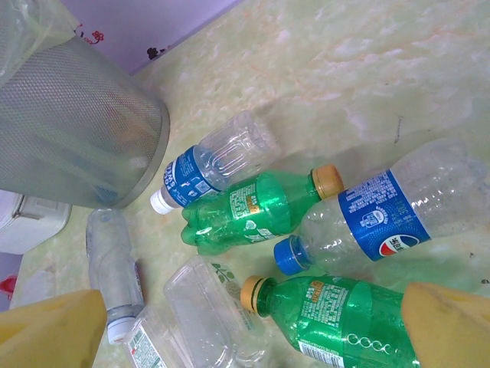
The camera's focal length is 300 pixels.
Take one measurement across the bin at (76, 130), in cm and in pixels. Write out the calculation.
Physical size: about 22.9 cm
Edges: (84, 40), (84, 206)
Size in the image = 206 - 40 = 166 px
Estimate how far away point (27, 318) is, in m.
0.073
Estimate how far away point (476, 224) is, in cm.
18.2
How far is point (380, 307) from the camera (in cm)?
18.4
